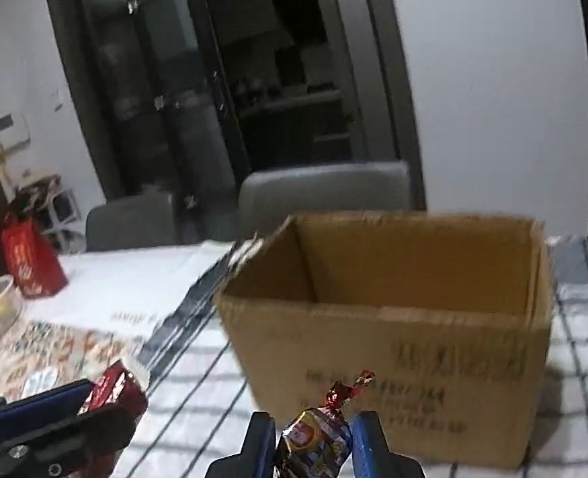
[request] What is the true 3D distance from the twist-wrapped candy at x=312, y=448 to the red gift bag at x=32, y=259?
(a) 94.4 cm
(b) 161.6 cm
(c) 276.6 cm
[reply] a
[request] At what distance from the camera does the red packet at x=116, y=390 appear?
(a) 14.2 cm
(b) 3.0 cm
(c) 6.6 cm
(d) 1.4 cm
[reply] a
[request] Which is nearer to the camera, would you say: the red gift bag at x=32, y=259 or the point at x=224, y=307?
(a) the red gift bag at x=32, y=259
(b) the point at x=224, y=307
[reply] b
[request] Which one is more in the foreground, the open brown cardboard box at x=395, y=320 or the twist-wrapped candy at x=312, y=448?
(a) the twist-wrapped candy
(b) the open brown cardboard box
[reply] a
